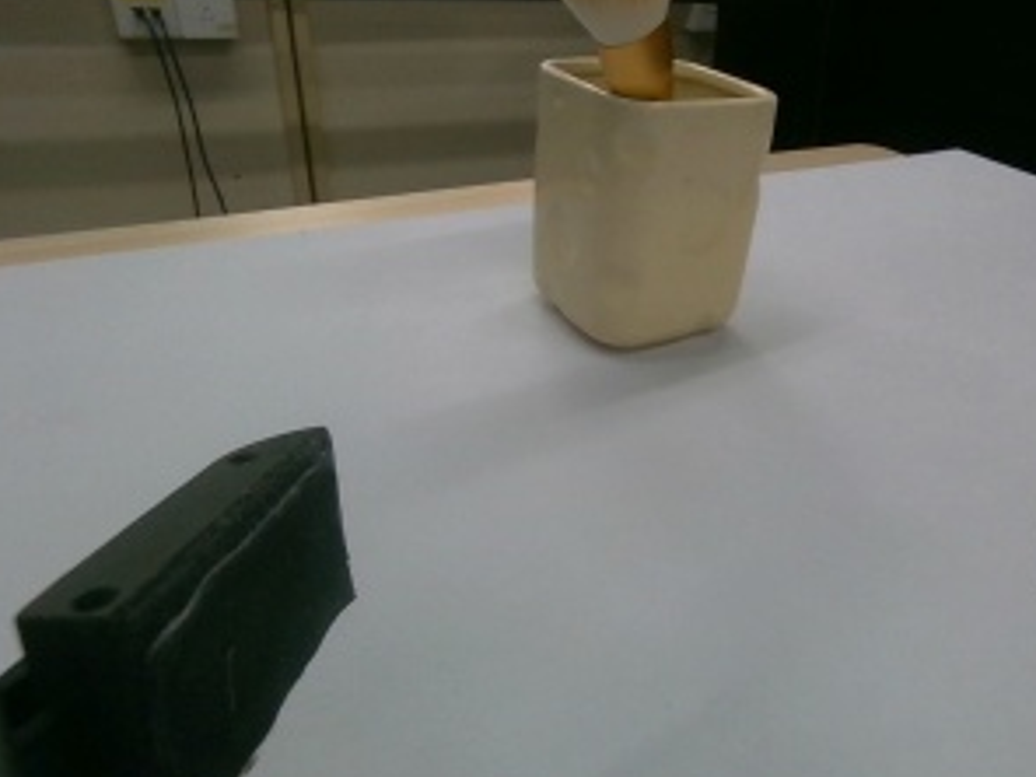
Q: What's the depth to the cream square cup (cm)?
A: 29.6 centimeters
Q: Edge to edge, how wide is the cream square cup (cm)?
A: 9.6 centimeters
